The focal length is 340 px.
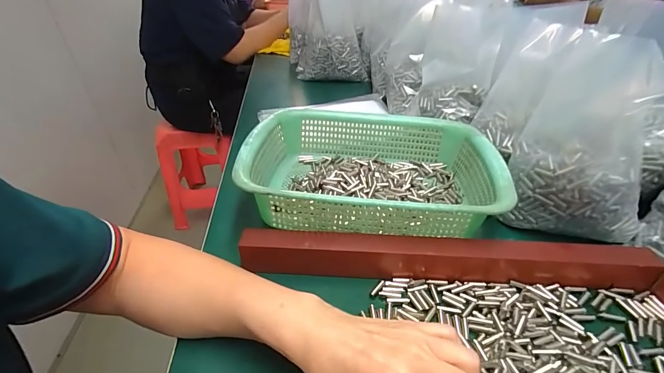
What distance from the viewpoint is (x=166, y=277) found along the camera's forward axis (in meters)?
0.288

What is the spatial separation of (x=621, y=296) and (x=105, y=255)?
0.460 metres

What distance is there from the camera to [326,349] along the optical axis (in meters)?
0.223

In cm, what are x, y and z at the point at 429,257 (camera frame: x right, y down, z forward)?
(9.8, 7.1, 34.0)

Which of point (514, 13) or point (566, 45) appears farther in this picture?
point (514, 13)

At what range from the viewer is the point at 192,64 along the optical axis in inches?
42.74

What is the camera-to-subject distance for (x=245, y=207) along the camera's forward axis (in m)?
0.418

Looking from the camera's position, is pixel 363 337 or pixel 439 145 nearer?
pixel 363 337

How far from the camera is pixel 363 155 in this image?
1.721ft

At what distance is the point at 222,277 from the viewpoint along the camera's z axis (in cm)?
28.2

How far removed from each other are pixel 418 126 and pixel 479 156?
0.102 metres

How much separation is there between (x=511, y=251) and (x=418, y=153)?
0.227 meters

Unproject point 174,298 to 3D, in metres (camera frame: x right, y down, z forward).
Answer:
(-0.127, 0.090, 0.276)

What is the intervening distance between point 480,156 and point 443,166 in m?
0.078

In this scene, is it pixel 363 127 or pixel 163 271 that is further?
pixel 363 127

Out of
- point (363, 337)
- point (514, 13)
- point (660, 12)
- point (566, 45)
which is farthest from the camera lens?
point (514, 13)

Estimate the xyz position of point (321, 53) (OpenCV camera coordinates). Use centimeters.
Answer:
(-2.5, -32.2, 82.0)

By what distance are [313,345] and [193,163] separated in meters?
1.693

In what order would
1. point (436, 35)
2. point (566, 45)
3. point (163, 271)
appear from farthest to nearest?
point (436, 35) → point (566, 45) → point (163, 271)

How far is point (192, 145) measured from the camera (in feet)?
4.379

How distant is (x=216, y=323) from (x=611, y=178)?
39.0cm

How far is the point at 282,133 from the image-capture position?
1.624ft

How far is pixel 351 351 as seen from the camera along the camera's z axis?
8.59 inches
